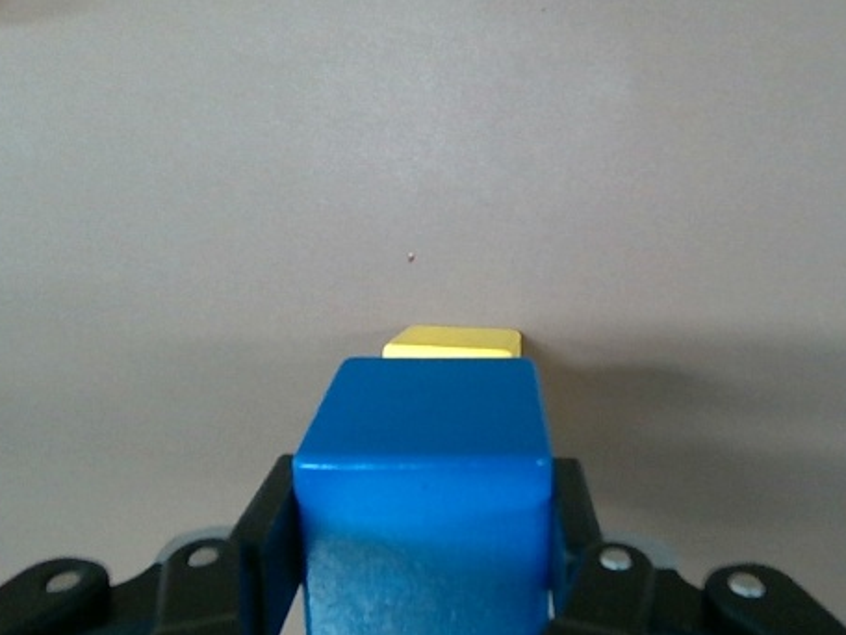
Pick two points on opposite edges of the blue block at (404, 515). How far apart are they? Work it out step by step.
Actual span ≈ 4.7 cm
Edge pixels: (300, 517), (554, 513)
Span in the image = √((554 − 300)² + (517 − 513)²) = 254 px
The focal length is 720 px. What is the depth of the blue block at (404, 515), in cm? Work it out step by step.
Depth = focal length × actual span / span in the image = 720 × 4.7 / 254 = 13.3 cm
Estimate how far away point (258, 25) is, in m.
0.323
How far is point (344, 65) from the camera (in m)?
0.319
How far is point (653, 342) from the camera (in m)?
0.308
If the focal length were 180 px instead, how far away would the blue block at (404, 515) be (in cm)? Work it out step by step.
Depth = focal length × actual span / span in the image = 180 × 4.7 / 254 = 3.3 cm
